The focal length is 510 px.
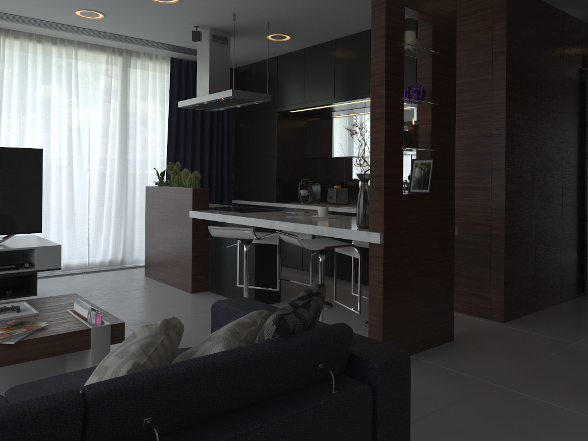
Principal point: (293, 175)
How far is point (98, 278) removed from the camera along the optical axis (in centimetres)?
529

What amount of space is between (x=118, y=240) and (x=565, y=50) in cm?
504

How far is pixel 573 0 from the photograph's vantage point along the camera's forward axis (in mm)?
4182

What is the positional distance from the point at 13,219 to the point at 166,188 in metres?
1.39

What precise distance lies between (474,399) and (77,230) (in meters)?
4.64

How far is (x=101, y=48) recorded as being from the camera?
5.85 meters

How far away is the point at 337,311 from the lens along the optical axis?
4071mm

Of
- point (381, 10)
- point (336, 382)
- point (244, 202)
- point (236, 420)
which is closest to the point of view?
point (236, 420)

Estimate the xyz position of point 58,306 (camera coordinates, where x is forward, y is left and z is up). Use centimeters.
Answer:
(282, 131, -73)

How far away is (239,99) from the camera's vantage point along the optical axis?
4.80 m

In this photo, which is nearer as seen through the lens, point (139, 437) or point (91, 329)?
point (139, 437)

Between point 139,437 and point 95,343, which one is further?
point 95,343

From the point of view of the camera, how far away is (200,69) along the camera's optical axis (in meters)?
5.21

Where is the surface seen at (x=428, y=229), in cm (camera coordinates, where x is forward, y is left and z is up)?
(318, -84, -34)

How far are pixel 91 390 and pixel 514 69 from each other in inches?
147

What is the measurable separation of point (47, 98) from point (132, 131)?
1001 mm

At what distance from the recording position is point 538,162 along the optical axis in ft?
13.6

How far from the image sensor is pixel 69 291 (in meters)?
4.65

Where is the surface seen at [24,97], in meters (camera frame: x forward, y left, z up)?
(5.30, 2.81, 0.81)

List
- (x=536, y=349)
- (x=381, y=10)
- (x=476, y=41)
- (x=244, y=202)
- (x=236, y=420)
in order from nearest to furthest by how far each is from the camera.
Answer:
(x=236, y=420) → (x=381, y=10) → (x=536, y=349) → (x=476, y=41) → (x=244, y=202)

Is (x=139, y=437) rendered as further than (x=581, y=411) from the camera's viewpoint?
No

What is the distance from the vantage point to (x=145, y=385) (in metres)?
1.16

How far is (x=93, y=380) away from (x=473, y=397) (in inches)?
76.0
